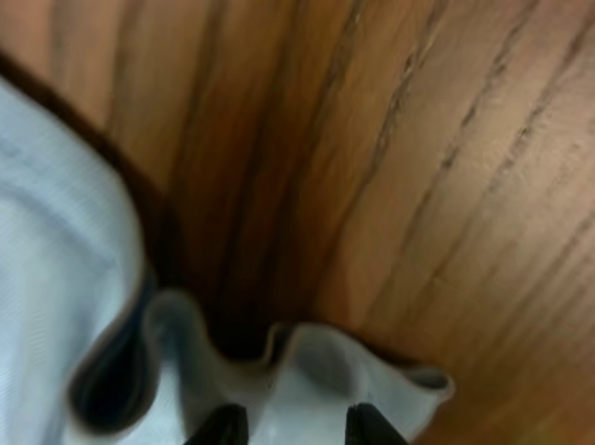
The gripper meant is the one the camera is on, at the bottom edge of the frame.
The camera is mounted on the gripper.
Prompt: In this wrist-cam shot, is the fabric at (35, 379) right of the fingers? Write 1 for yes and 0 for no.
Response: 0

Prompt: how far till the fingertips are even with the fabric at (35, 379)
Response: About 11 millimetres.

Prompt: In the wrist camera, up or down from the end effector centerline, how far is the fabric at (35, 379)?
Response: Up 3 millimetres.

